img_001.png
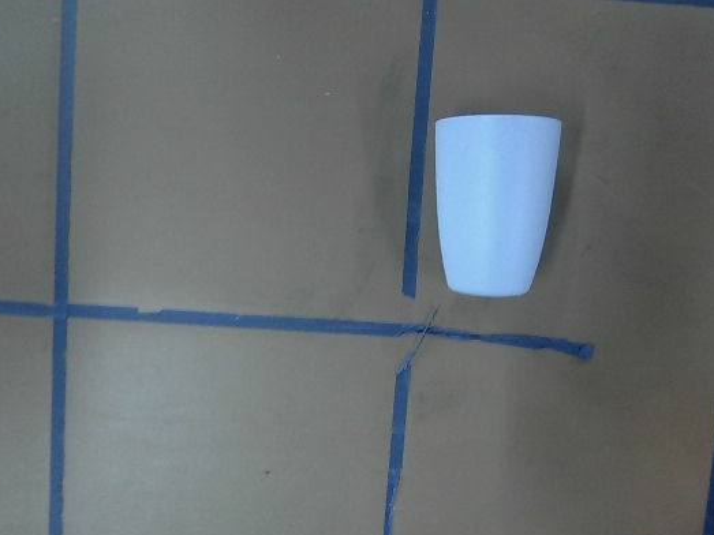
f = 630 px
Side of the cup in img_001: right.
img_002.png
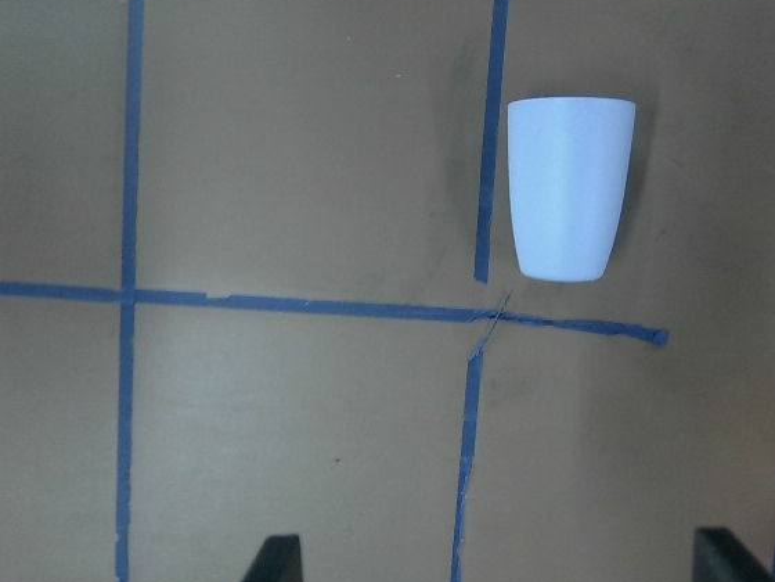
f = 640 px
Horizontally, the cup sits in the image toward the right.
